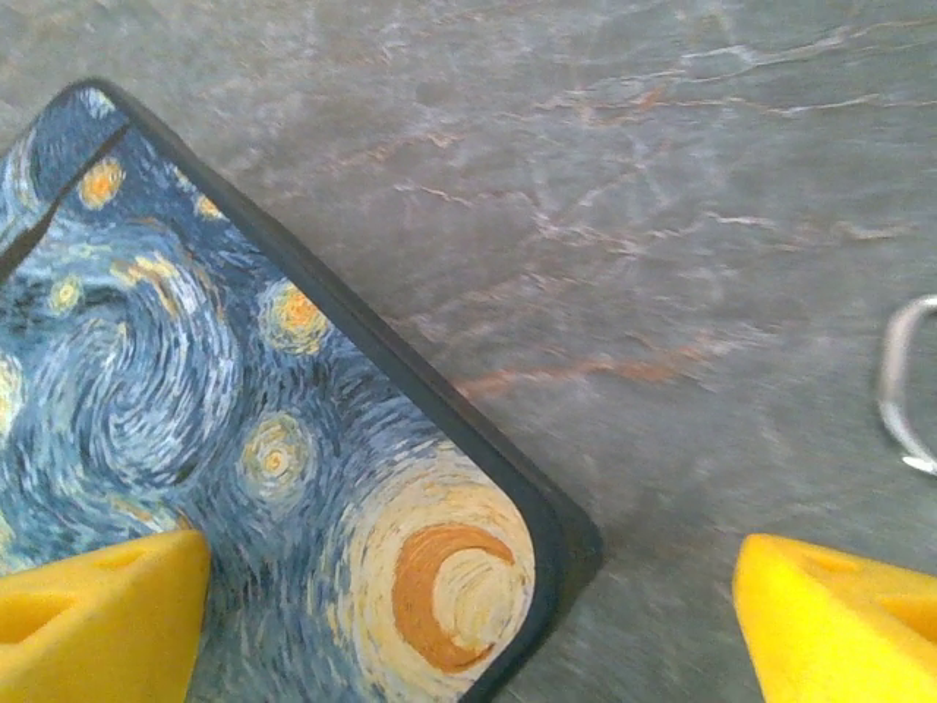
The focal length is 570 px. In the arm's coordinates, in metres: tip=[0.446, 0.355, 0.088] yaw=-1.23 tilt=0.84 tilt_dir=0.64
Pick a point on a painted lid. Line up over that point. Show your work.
Painted lid: pixel (220, 381)
Spot straight below the gripper: (476, 562)
Offset right in the picture ≈ -0.048 m
Offset up in the picture ≈ 0.032 m
Picture right, in the arm's axes = (cos(yaw), sin(yaw)) = (cos(-1.23), sin(-1.23)) = (0.334, -0.942)
Picture up, in the arm's axes = (-sin(yaw), cos(yaw)) = (0.942, 0.334)
Move = offset right × picture right + offset up × picture up = -0.048 × (0.334, -0.942) + 0.032 × (0.942, 0.334) = (0.014, 0.056) m
Goal = tip + move = (0.446, 0.355) + (0.014, 0.056) = (0.460, 0.411) m
Length of the move = √(0.014² + 0.056²) = 0.058 m
Lined up already (within 0.02 m)? 0.058 ≥ 0.02, so no
